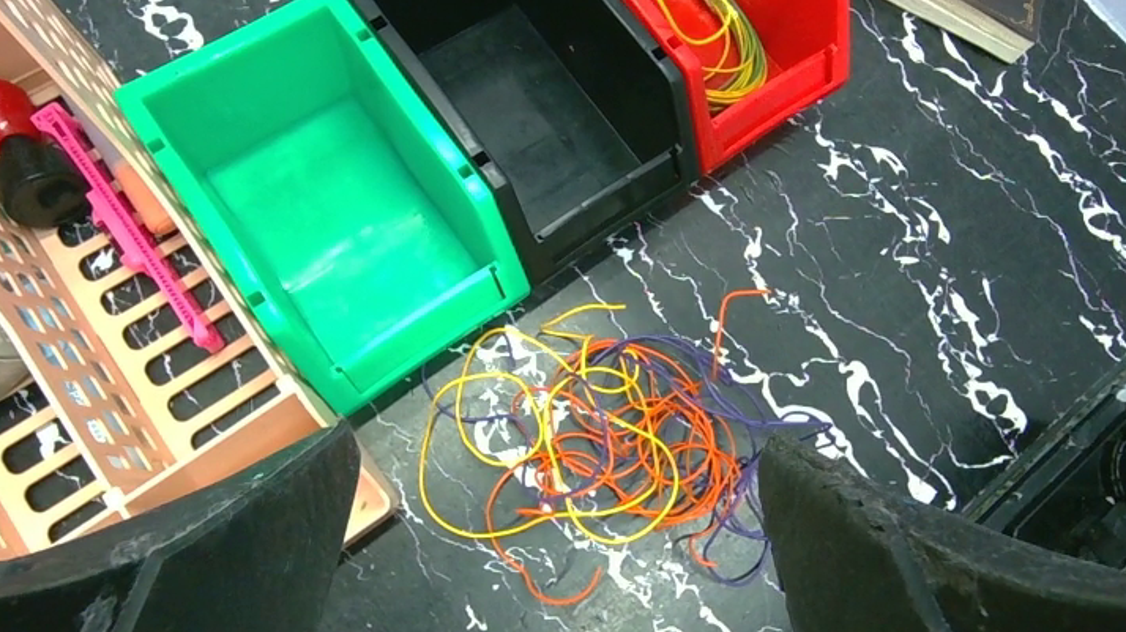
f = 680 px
width check, the green bin @ column 331, row 189 vs 5 cm: is it wider
Yes or no?
Answer:
Yes.
Quick one: depth of the black bin @ column 544, row 78?
Answer:
42.8 cm.
I'd like the distance from the camera to the red bin @ column 790, row 0.
Answer:
41.0 cm.
Tell me the actual length of the green bin @ column 331, row 189.
Answer:
18.4 cm.
